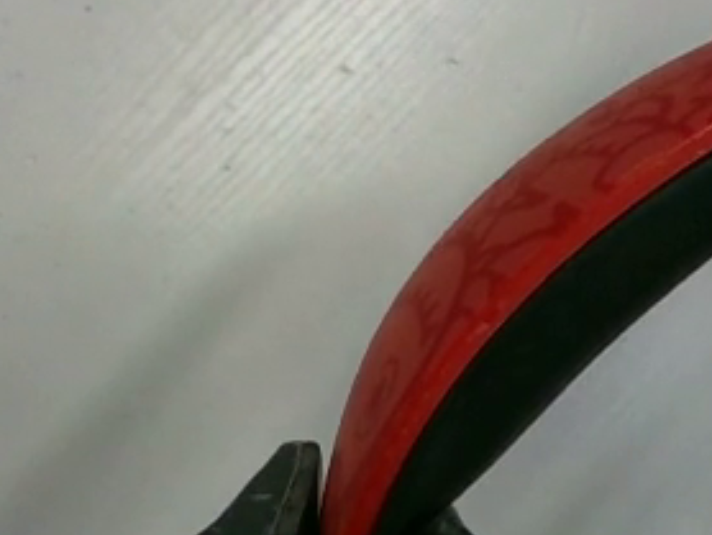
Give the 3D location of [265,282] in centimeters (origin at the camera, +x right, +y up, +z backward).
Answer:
(-3.4, -0.6, -37.5)

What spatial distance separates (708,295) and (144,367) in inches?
9.08

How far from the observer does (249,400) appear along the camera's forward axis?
375mm

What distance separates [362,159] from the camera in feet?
1.25

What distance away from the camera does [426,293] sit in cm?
10.4

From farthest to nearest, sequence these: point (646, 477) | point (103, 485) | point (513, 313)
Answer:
point (646, 477) > point (103, 485) > point (513, 313)

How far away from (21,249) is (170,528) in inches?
4.53

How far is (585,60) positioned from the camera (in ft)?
1.31

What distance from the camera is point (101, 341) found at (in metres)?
0.36

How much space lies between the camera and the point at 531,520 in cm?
40.2

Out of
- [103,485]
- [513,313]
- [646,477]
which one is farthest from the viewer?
[646,477]

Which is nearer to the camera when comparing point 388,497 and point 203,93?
point 388,497

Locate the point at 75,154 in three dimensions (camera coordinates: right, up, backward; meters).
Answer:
(-0.098, 0.039, -0.359)

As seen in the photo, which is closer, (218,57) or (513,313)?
(513,313)

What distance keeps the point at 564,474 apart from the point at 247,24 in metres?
0.21

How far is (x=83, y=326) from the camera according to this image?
0.36m

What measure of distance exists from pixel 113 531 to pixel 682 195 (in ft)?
1.04

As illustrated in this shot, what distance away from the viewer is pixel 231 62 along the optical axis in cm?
36.9

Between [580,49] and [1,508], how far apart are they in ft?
0.91

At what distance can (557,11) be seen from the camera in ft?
1.30

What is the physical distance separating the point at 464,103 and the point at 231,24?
0.301 ft

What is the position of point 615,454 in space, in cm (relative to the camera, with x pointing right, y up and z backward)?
(10.8, -7.8, -40.8)
